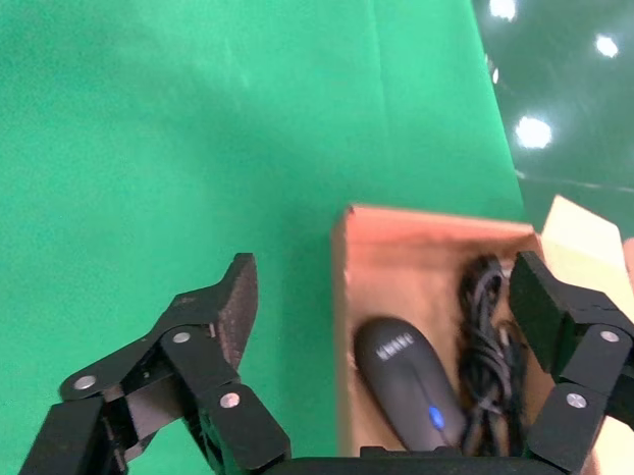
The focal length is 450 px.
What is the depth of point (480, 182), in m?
0.484
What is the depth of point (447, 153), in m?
0.487
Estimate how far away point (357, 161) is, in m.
0.442
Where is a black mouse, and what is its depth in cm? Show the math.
Position in the image: (399, 364)
Opposite edges: (376, 400), (443, 367)
Apparent size = √((443 - 376)² + (400 - 367)²) = 75 px
Actual size ≈ 5.7 cm
Distance = focal length × actual size / apparent size = 450 × 5.7 / 75 = 34.2 cm
